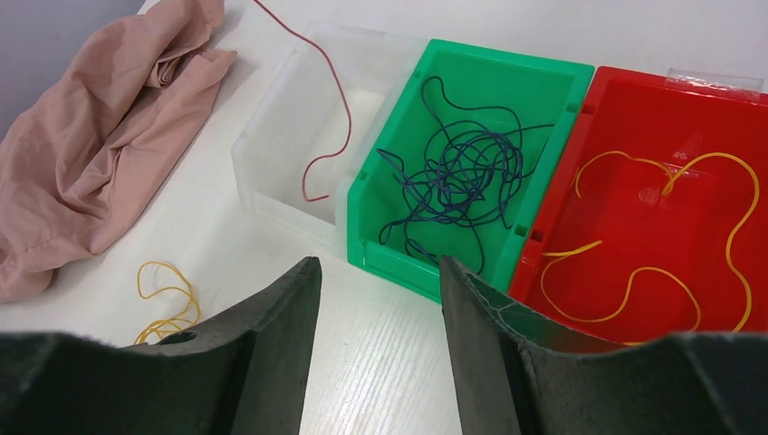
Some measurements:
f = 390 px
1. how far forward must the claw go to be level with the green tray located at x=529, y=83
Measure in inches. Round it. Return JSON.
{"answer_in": 7}
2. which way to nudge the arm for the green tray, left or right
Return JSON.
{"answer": "right"}
